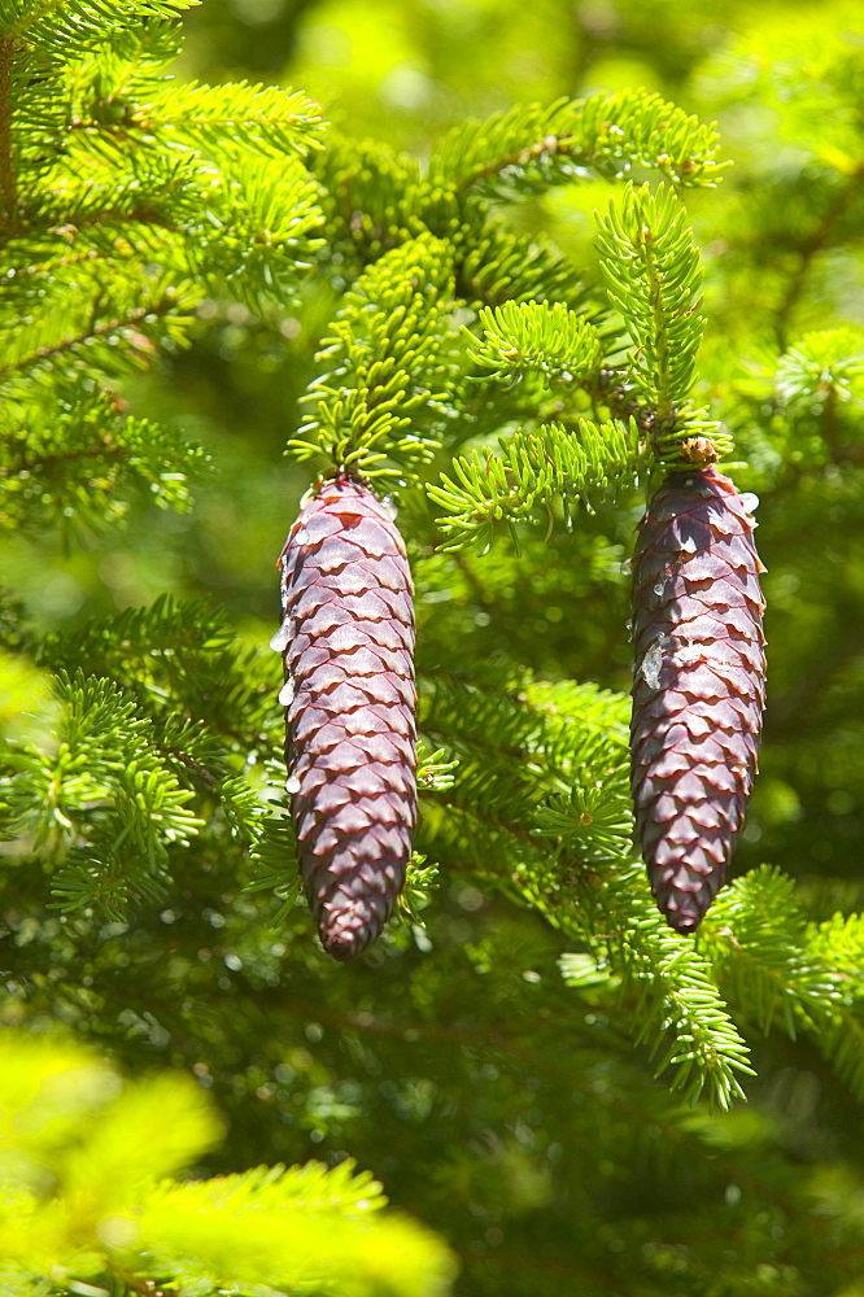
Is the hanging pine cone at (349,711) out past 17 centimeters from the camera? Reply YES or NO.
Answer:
YES.
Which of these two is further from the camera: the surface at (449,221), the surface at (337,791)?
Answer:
The surface at (449,221).
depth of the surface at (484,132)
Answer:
50.3 centimeters.
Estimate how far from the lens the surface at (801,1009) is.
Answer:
46.4 centimeters.
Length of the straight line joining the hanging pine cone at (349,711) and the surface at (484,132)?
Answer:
19.3 centimeters.
